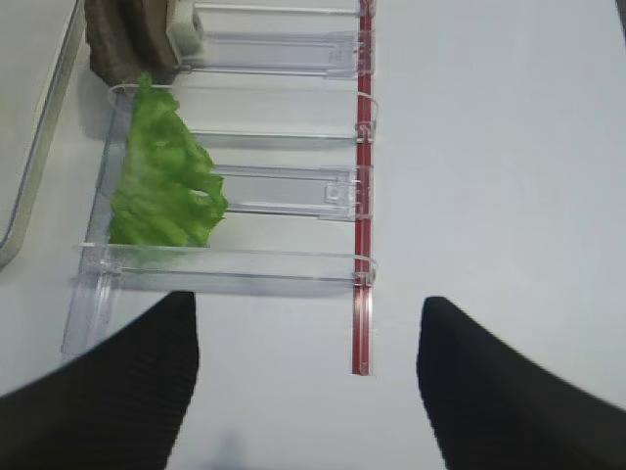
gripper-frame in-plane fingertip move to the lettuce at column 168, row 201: Left by 85 mm, then down by 25 mm.
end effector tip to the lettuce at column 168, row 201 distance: 184 mm.
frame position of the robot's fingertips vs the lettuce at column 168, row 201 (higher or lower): Lower.
